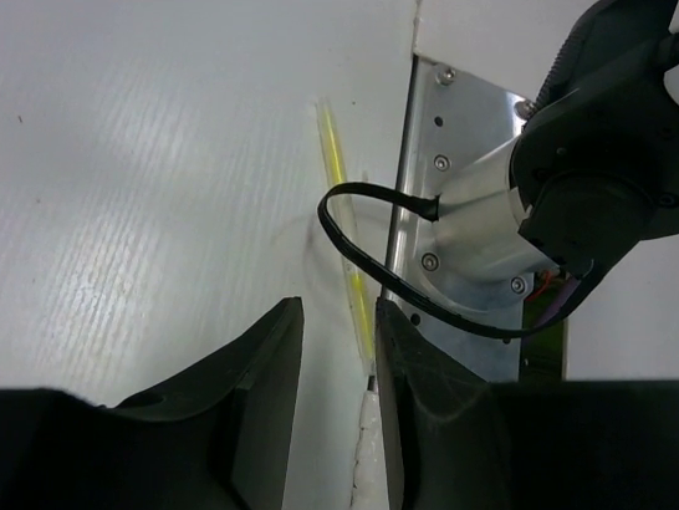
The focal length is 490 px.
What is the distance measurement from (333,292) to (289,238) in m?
0.037

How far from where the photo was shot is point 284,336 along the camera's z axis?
11.3 cm

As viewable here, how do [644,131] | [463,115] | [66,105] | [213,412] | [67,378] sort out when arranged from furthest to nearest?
[463,115]
[66,105]
[67,378]
[644,131]
[213,412]

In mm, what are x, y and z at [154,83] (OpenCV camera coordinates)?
(-93, -87, 248)

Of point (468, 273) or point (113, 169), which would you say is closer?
point (113, 169)

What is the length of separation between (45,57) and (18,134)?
0.041m

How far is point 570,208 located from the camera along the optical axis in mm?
163

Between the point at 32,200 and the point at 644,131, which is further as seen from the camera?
the point at 32,200

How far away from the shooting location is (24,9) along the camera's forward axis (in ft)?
0.766

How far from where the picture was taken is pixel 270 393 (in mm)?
96

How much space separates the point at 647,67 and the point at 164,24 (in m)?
0.229

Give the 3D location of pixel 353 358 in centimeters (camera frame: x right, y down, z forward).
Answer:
(0.8, 5.4, 25.6)

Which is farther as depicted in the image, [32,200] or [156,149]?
[156,149]

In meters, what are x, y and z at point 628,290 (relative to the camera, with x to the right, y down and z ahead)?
(0.203, 0.025, 0.332)

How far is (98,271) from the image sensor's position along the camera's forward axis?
223 mm

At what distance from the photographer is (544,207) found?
172 millimetres

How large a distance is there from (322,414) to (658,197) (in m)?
0.175

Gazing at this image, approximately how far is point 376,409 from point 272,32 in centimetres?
21.6

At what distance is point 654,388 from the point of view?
0.033 meters

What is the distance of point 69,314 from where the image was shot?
0.707ft

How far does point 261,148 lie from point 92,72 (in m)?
0.088

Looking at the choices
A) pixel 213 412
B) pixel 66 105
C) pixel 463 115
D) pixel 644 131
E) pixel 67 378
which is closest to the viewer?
pixel 213 412

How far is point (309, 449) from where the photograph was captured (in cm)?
23.9
